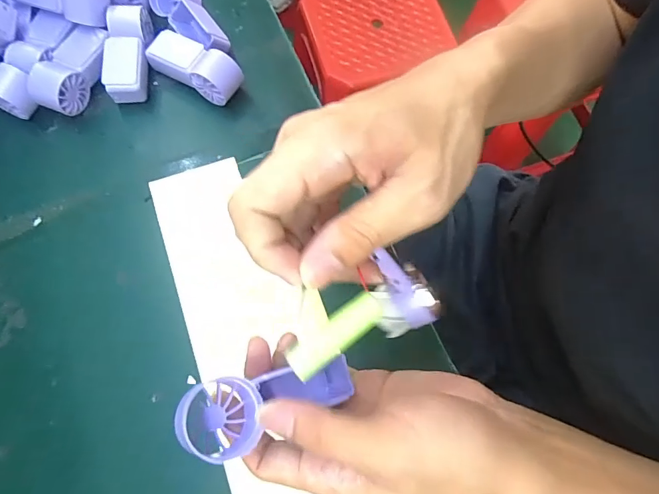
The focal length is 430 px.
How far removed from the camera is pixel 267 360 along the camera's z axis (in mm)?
247

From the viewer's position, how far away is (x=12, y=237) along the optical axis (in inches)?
14.32

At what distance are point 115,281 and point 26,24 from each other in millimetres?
268

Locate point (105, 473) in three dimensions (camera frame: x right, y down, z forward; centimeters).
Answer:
(-16.0, 16.2, 30.7)

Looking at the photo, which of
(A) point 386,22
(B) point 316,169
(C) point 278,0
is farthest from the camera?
(C) point 278,0

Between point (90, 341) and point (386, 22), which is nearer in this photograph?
point (90, 341)

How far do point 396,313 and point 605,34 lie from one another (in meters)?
0.249

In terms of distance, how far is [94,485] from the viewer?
0.997ft

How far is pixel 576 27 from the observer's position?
0.932 ft

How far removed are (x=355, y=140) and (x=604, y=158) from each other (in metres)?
0.248

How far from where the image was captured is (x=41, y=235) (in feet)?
1.187

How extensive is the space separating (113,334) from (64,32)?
288 millimetres

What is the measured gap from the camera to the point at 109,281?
351mm

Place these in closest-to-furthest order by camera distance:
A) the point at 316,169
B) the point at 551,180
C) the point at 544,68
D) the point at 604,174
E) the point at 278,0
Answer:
the point at 316,169
the point at 544,68
the point at 604,174
the point at 551,180
the point at 278,0

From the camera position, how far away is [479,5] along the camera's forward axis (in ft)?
2.790

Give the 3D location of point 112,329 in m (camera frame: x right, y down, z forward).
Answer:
(-0.173, 0.066, 0.341)

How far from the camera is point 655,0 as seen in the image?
245mm

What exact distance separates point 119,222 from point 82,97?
134 millimetres

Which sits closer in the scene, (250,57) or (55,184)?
(55,184)

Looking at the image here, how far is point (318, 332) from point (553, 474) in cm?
13.6

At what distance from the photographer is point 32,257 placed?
0.353 meters

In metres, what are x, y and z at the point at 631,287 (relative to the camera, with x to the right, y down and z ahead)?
(0.213, 0.028, 0.302)

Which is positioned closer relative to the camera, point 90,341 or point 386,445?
point 386,445
